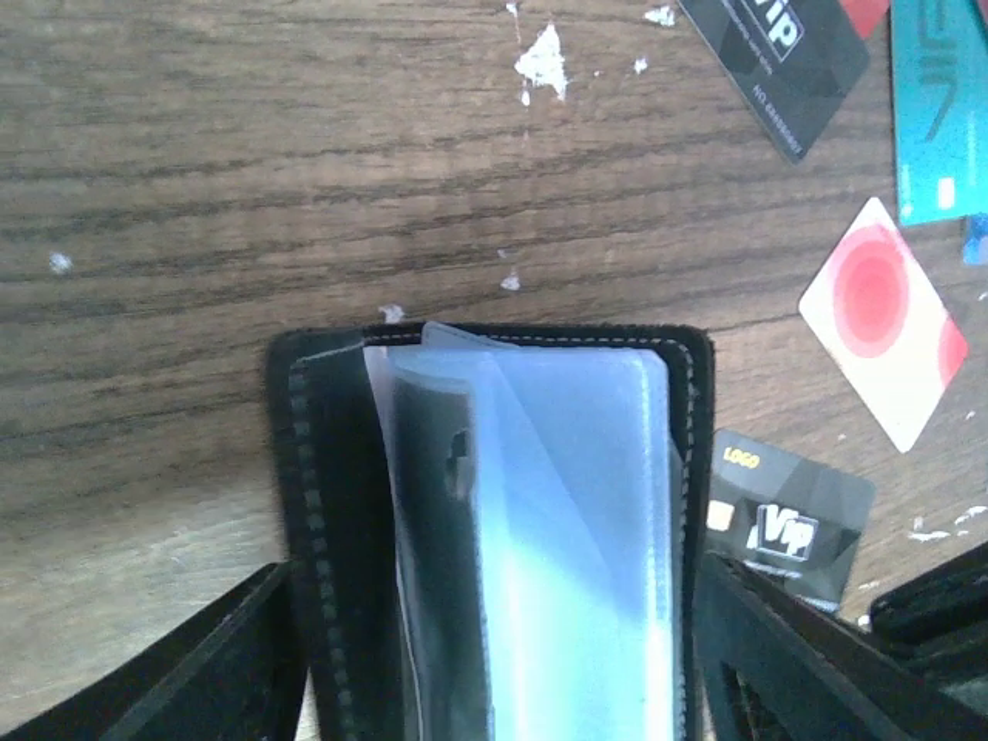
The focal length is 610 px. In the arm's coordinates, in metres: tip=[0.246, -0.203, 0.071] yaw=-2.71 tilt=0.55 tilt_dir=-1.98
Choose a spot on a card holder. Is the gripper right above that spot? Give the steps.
Card holder: pixel (328, 510)
Going straight down, the gripper lands at: (504, 596)
Gap right in the picture ≈ -0.026 m
Gap up in the picture ≈ 0.016 m
Picture right, in the arm's axes = (cos(yaw), sin(yaw)) = (cos(-2.71), sin(-2.71)) = (-0.908, -0.418)
Picture up, in the arm's axes = (-sin(yaw), cos(yaw)) = (0.418, -0.908)
Move = gap right × picture right + gap up × picture up = -0.026 × (-0.908, -0.418) + 0.016 × (0.418, -0.908) = (0.030, -0.004) m
New position = tip + move = (0.246, -0.203) + (0.030, -0.004) = (0.276, -0.207) m
Length of the move = √(0.030² + (-0.004)²) = 0.030 m
Lined up (within 0.02 m)? 0.030 ≥ 0.02, so no
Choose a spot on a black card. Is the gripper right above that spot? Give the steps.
Black card: pixel (794, 54)
Going straight down, the gripper lands at: (504, 596)
Gap right in the picture ≈ 0.132 m
Gap up in the picture ≈ 0.130 m
Picture right, in the arm's axes = (cos(yaw), sin(yaw)) = (cos(-2.71), sin(-2.71)) = (-0.908, -0.418)
Picture up, in the arm's axes = (-sin(yaw), cos(yaw)) = (0.418, -0.908)
Move = gap right × picture right + gap up × picture up = 0.132 × (-0.908, -0.418) + 0.130 × (0.418, -0.908) = (-0.066, -0.173) m
New position = tip + move = (0.246, -0.203) + (-0.066, -0.173) = (0.180, -0.376) m
Length of the move = √((-0.066)² + (-0.173)²) = 0.185 m
Lined up (within 0.02 m)? 0.185 ≥ 0.02, so no
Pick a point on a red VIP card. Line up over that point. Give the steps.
Red VIP card: pixel (872, 309)
Going straight down, the gripper lands at: (504, 596)
Gap right in the picture ≈ 0.177 m
Gap up in the picture ≈ 0.047 m
Picture right, in the arm's axes = (cos(yaw), sin(yaw)) = (cos(-2.71), sin(-2.71)) = (-0.908, -0.418)
Picture up, in the arm's axes = (-sin(yaw), cos(yaw)) = (0.418, -0.908)
Move = gap right × picture right + gap up × picture up = 0.177 × (-0.908, -0.418) + 0.047 × (0.418, -0.908) = (-0.141, -0.117) m
New position = tip + move = (0.246, -0.203) + (-0.141, -0.117) = (0.105, -0.320) m
Length of the move = √((-0.141)² + (-0.117)²) = 0.183 m
Lined up before the move (within 0.02 m)? 0.183 ≥ 0.02, so no
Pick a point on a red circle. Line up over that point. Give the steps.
Red circle: pixel (872, 278)
Going straight down, the gripper lands at: (504, 596)
Gap right in the picture ≈ 0.177 m
Gap up in the picture ≈ 0.058 m
Picture right, in the arm's axes = (cos(yaw), sin(yaw)) = (cos(-2.71), sin(-2.71)) = (-0.908, -0.418)
Picture up, in the arm's axes = (-sin(yaw), cos(yaw)) = (0.418, -0.908)
Move = gap right × picture right + gap up × picture up = 0.177 × (-0.908, -0.418) + 0.058 × (0.418, -0.908) = (-0.136, -0.127) m
New position = tip + move = (0.246, -0.203) + (-0.136, -0.127) = (0.110, -0.330) m
Length of the move = √((-0.136)² + (-0.127)²) = 0.186 m
Lined up before the move (within 0.02 m)? 0.186 ≥ 0.02, so no
